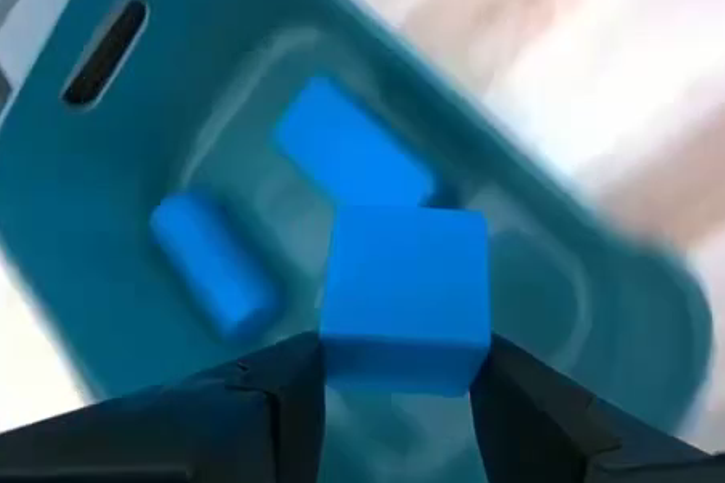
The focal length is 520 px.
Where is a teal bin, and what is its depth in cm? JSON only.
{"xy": [156, 132], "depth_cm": 22.0}
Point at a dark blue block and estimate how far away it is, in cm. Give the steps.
Position in the image: (334, 140)
Edge pixels: (323, 189), (383, 126)
Size in pixels = sqrt((383 - 323)**2 + (189 - 126)**2) = 87 px
Physical size ~ 3.1 cm
Distance = focal length * physical size / size in pixels = 520 * 3.1 / 87 = 18.5 cm
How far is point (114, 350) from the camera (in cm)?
19.6
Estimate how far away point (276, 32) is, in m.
0.218
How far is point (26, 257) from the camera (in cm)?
20.0
